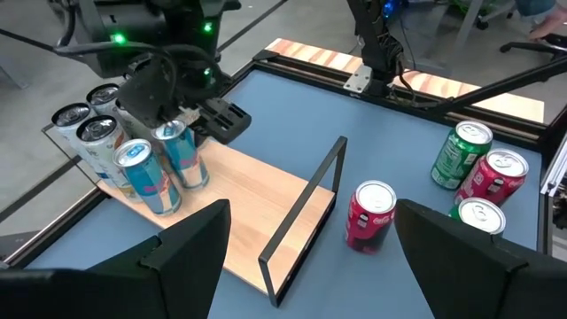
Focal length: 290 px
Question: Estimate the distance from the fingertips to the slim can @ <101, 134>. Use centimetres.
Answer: Something like 40.2 centimetres.

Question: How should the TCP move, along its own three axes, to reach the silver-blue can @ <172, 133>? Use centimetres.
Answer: It's 18.2 centimetres left, 5.1 centimetres down and 32.3 centimetres forward in the gripper's frame.

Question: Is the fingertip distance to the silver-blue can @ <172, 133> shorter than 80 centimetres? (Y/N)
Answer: Y

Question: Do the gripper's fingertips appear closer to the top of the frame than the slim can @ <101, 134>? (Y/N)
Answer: N.

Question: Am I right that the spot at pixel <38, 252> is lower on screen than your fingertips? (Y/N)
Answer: Y.

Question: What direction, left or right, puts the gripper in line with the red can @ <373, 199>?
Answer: Confirmed: right.

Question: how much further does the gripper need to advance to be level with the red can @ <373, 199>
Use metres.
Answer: Approximately 0.258 metres.

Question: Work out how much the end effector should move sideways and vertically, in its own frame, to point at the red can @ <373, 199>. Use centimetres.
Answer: To center the red can @ <373, 199> on the tool axis, the gripper moves 11.0 centimetres right and 12.8 centimetres down.

